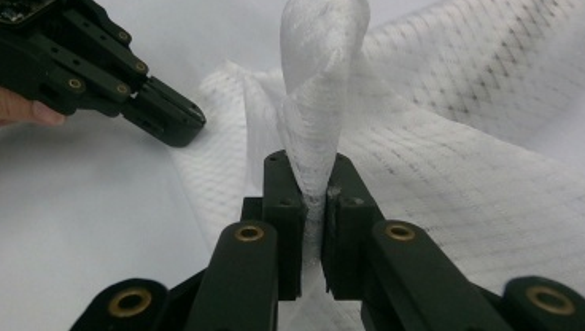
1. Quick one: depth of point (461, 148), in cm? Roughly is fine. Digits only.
17
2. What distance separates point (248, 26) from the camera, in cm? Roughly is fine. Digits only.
27
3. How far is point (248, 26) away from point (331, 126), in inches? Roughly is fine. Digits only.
8
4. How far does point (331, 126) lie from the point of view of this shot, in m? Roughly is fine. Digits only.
0.10
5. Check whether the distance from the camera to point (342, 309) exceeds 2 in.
yes
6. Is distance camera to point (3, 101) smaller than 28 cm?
yes
